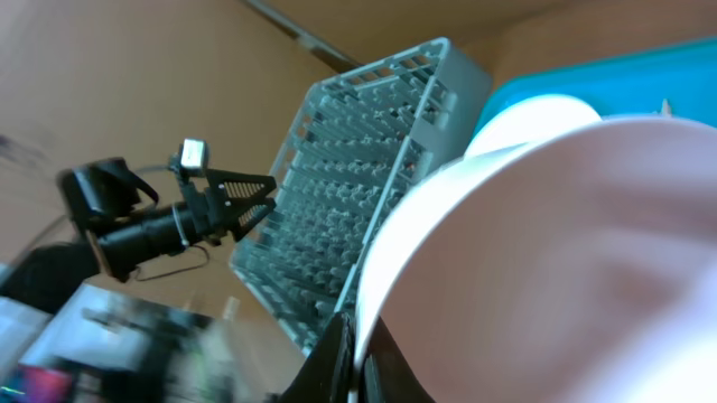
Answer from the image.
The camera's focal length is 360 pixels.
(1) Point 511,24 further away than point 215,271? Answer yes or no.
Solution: no
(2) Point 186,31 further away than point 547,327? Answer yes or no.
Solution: yes
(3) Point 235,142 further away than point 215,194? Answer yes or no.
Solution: yes
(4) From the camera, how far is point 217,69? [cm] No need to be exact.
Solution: 94
